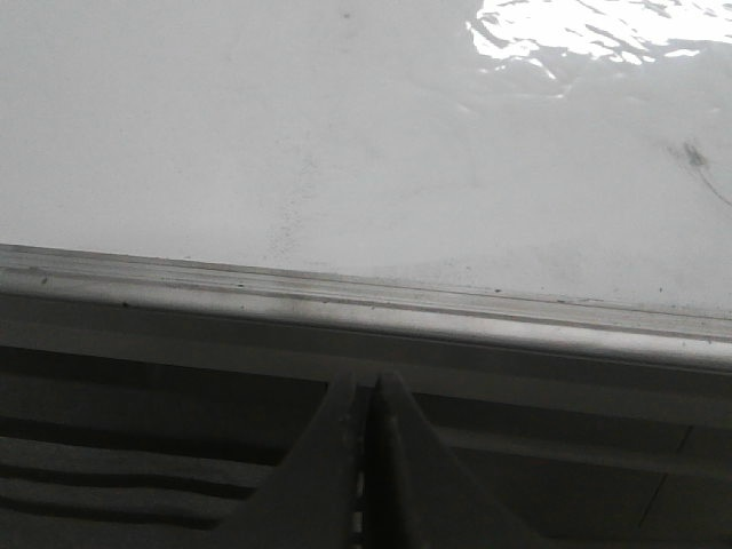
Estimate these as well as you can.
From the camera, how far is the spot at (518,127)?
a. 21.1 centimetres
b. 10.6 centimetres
a
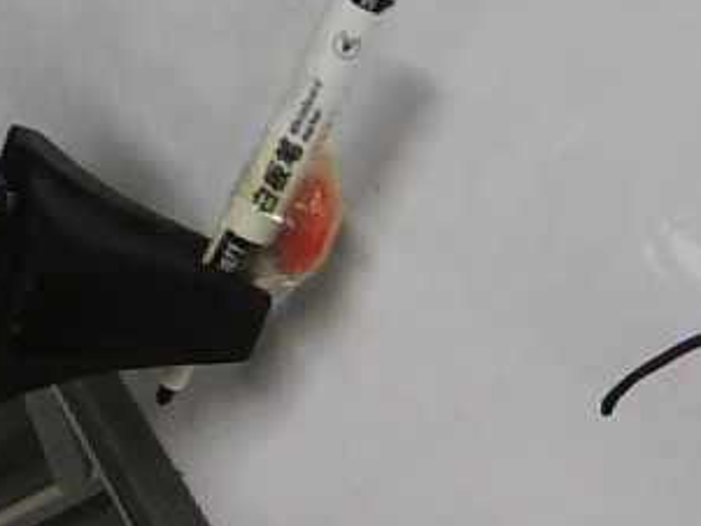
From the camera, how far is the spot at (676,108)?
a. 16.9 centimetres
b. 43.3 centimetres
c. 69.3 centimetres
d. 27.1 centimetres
d
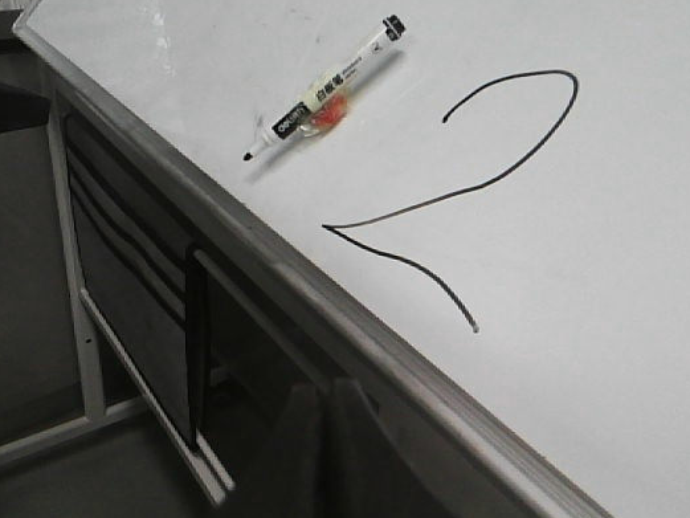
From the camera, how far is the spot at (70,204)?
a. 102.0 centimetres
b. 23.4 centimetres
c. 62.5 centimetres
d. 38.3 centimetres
a
